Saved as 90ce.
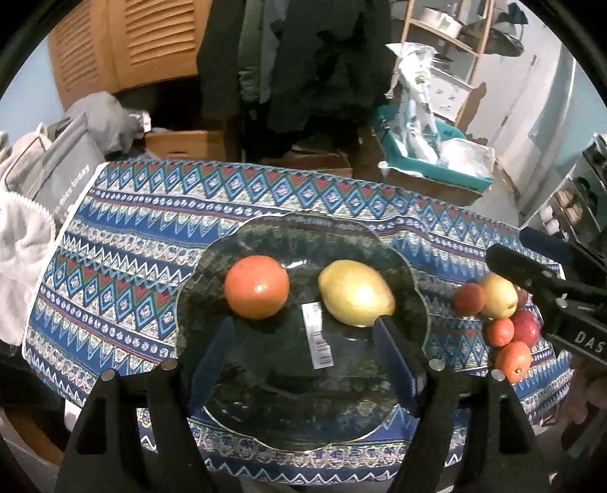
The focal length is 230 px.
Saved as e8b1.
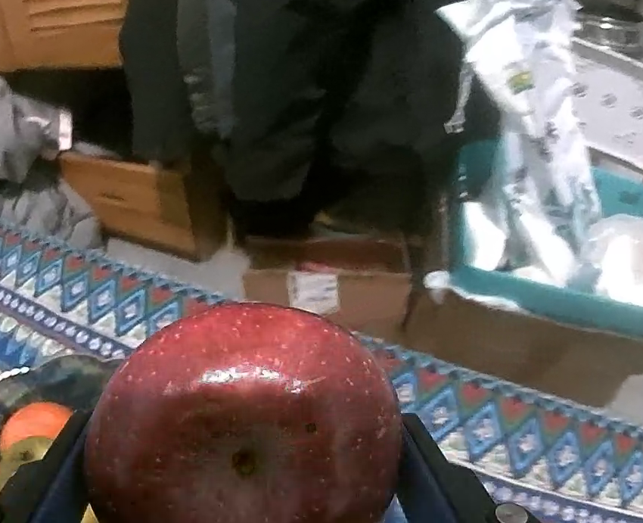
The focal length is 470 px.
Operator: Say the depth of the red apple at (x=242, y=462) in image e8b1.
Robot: approximately 8.2 cm
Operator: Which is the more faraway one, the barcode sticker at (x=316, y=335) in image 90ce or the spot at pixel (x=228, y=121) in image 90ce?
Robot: the spot at pixel (x=228, y=121) in image 90ce
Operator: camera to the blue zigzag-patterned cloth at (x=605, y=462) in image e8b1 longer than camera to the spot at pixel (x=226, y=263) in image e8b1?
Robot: no
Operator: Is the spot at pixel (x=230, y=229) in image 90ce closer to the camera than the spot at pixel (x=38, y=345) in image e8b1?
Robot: yes
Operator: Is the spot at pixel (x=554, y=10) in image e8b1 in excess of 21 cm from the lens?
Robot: yes
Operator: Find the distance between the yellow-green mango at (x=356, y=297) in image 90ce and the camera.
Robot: approximately 20.9 cm
